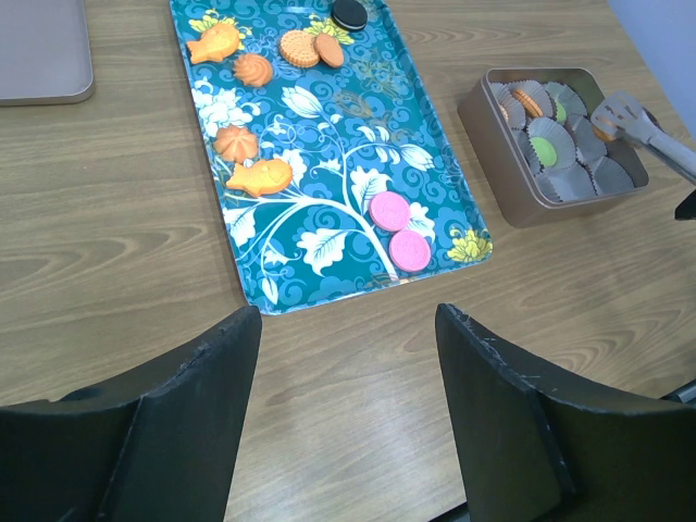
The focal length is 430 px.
- gripper lateral delta to the teal floral tray at column 356, row 127 (millimeters): 8 to the right
- the teal floral tray at column 356, row 127 approach depth from the jaw tips (millimeters): 330
- the round orange cookie at column 298, row 51 left-right relation to gripper: left
- axial distance tip to the round orange cookie at column 298, row 51 (millimeters): 394
